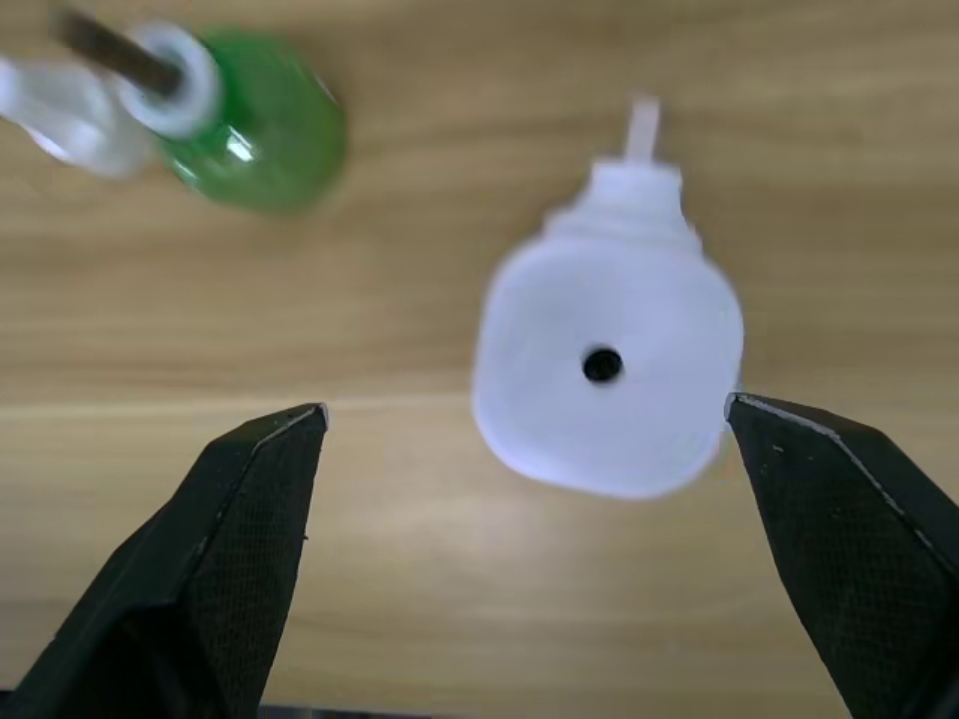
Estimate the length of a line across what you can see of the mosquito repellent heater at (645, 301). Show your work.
True size ≈ 5.4 cm
Edges: (499, 270), (742, 323)
Size in the image = √((742 − 499)² + (323 − 270)²) = 249 px
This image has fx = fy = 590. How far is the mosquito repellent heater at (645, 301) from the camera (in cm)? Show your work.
Depth = focal length × true size / size in the image = 590 × 5.4 / 249 = 12.8 cm
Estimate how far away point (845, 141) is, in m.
0.150
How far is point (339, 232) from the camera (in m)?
0.170
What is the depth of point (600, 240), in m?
0.130
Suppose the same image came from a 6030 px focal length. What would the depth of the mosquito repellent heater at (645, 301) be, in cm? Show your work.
Depth = focal length × true size / size in the image = 6030 × 5.4 / 249 = 130.8 cm
